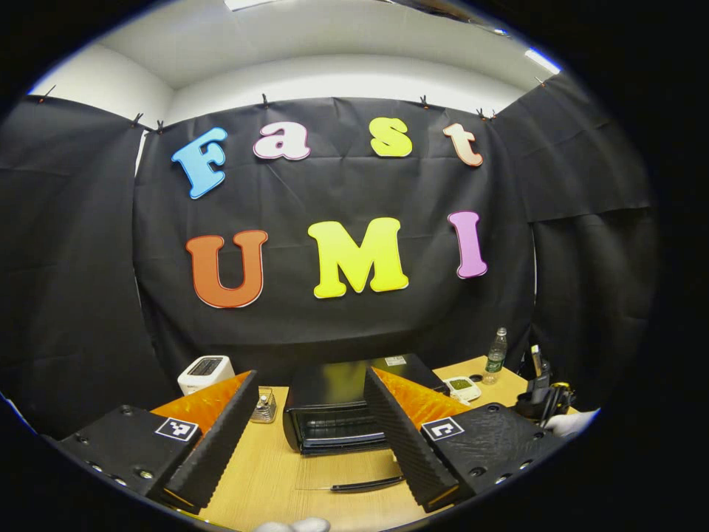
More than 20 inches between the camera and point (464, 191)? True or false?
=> True
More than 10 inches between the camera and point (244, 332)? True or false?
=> True
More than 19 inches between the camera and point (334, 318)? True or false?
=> True
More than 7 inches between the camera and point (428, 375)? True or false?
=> True
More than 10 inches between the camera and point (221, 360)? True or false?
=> True
